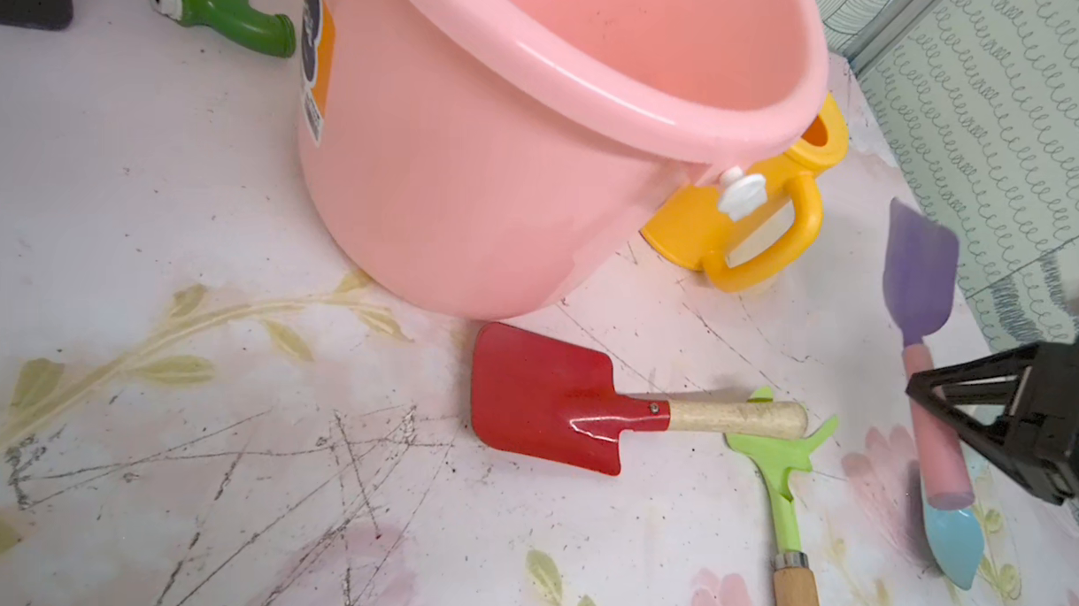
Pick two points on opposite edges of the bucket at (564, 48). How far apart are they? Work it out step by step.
True span ≈ 20.3 cm
Edges: (302, 72), (824, 48)
Span in the image = √((824 − 302)² + (72 − 48)²) = 523 px
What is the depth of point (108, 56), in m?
0.284
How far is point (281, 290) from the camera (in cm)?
27.9
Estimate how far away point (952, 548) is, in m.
0.435
